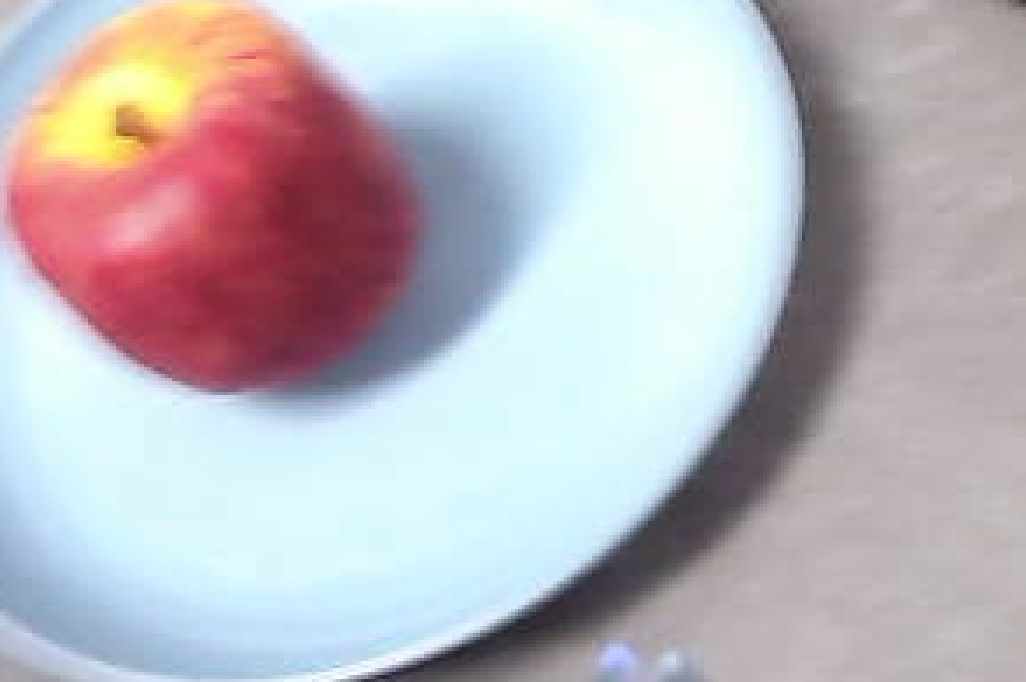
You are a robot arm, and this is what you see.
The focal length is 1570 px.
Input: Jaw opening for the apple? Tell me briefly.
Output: Side to side, the width of the apple is about 0.073 m.
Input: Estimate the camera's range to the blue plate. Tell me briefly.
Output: The blue plate is at a depth of 0.351 m.
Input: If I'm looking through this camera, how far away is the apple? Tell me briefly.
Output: In this image, the depth of the apple is roughly 0.280 m.
